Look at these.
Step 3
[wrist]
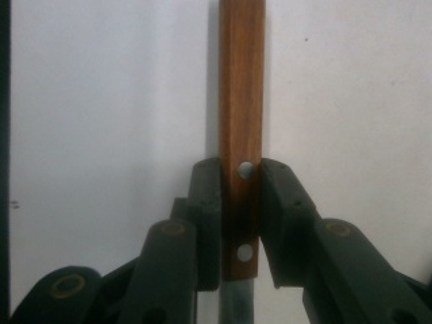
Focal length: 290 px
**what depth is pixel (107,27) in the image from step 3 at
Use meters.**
about 0.103 m

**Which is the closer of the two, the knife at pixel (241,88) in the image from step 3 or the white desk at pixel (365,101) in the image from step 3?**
the knife

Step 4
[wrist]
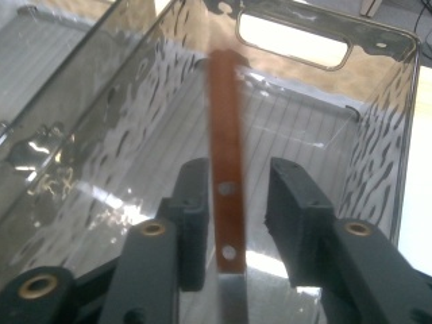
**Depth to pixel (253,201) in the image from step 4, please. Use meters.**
about 0.209 m

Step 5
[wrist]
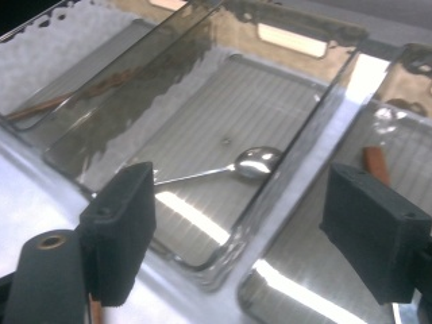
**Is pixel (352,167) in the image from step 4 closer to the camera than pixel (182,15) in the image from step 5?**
yes

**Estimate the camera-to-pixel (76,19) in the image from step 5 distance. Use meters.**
about 0.377 m

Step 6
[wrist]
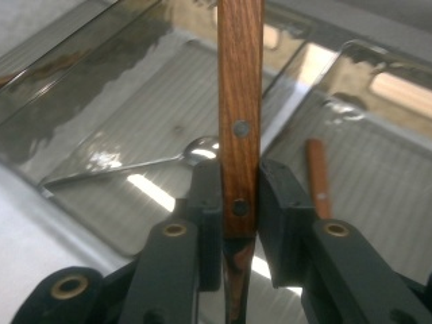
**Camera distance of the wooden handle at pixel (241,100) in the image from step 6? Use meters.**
about 0.085 m

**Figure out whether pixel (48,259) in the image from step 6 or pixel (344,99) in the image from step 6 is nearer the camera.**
pixel (48,259) in the image from step 6

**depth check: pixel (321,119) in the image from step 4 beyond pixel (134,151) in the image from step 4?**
yes

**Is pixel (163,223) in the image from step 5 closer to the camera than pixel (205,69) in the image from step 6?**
yes

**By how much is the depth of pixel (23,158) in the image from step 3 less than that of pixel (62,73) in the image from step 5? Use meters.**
0.293 m

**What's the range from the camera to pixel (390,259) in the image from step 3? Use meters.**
about 0.122 m

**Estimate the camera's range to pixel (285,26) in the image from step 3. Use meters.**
about 0.111 m

